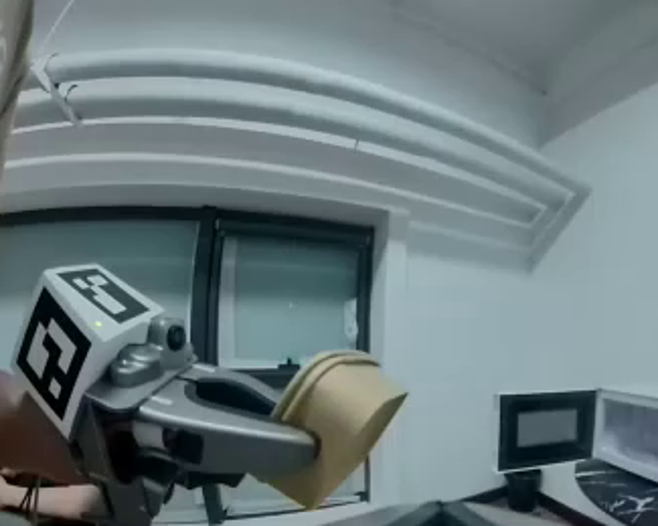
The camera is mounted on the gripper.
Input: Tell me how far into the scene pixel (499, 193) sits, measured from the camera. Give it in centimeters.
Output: Pixel (499, 193) sits about 169.6 cm away.
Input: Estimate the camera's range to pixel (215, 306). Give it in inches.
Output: About 65.9 in from the camera.
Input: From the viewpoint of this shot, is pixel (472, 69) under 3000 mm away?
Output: Yes
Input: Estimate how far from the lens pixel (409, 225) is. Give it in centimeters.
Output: Maybe 169.6 cm.
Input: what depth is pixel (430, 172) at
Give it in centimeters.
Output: Roughly 163.7 cm from the viewpoint.
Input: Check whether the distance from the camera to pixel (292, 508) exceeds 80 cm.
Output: Yes
